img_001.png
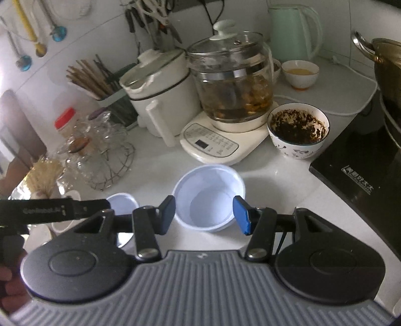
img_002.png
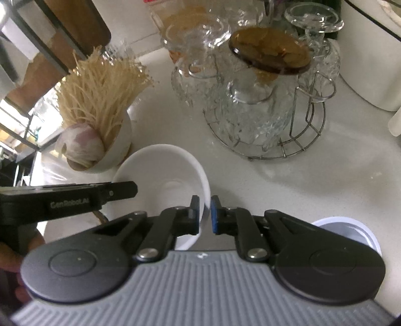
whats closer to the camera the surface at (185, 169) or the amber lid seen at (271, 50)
the amber lid seen at (271, 50)
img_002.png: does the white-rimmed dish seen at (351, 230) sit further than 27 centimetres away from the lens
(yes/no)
no
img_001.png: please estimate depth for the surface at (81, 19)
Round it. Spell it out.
thirty-seven centimetres
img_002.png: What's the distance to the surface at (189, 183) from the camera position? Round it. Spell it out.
eighteen centimetres
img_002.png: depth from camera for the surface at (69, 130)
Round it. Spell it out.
eighteen centimetres
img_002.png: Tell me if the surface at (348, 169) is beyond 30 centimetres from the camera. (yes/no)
no
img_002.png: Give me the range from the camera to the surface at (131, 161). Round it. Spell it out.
seventeen centimetres
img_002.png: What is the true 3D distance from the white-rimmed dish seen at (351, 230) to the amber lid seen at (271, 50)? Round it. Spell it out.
sixteen centimetres
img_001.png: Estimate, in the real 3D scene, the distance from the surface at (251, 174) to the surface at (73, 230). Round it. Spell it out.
thirty-one centimetres
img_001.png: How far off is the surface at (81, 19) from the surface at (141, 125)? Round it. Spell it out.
forty-two centimetres
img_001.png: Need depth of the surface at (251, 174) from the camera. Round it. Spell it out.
thirty-three centimetres
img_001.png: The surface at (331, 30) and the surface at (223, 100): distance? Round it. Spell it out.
sixty centimetres
